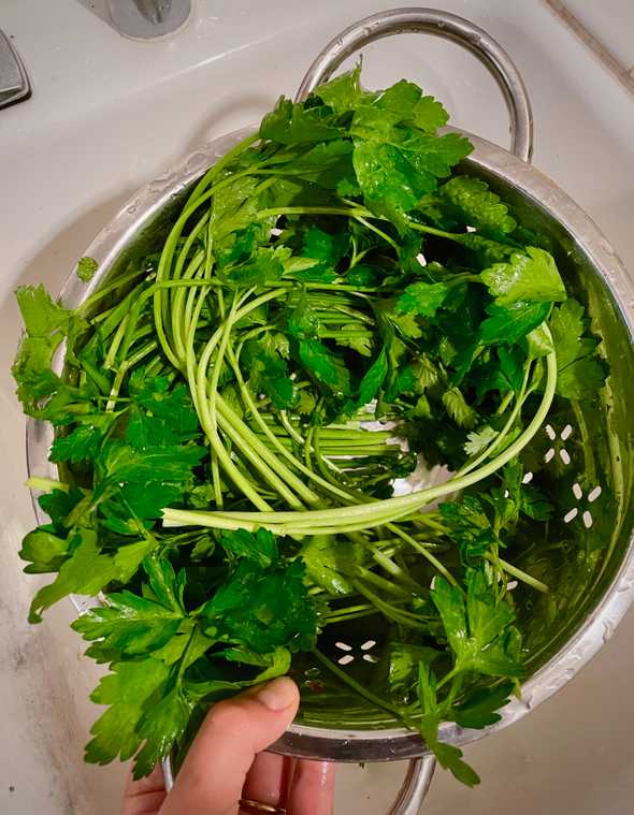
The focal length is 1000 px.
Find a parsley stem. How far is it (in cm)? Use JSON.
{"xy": [356, 684], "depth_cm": 40.0}
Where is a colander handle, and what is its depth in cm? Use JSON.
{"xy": [446, 32], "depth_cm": 43.8}
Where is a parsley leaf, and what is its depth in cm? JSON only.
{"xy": [477, 627], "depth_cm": 38.3}
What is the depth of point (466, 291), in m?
0.412
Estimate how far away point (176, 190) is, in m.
0.417
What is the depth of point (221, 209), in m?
0.402
